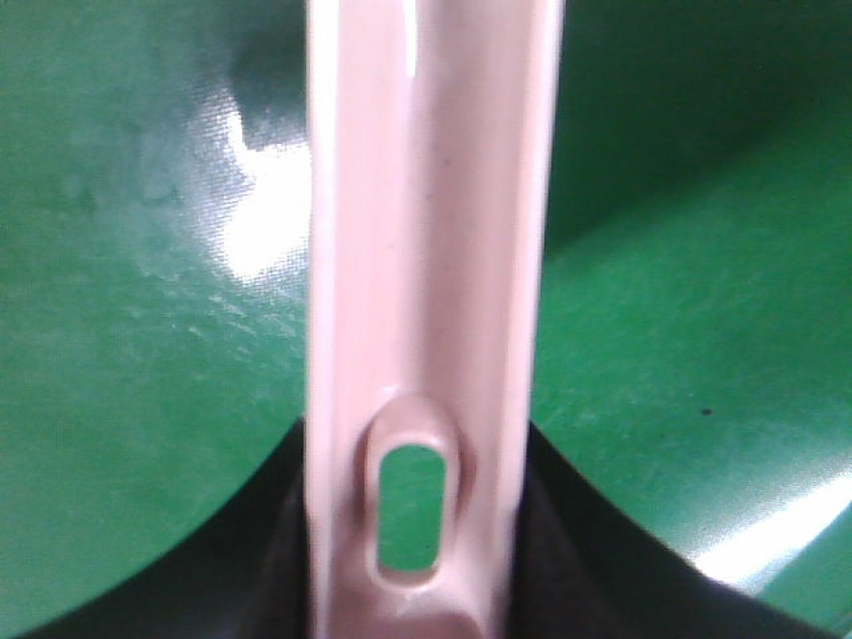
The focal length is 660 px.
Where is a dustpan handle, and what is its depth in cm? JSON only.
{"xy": [430, 100], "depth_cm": 11.2}
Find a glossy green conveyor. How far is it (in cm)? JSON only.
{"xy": [694, 373], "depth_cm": 18.7}
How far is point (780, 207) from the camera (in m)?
0.162
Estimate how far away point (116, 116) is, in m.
0.162
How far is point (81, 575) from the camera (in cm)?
24.2
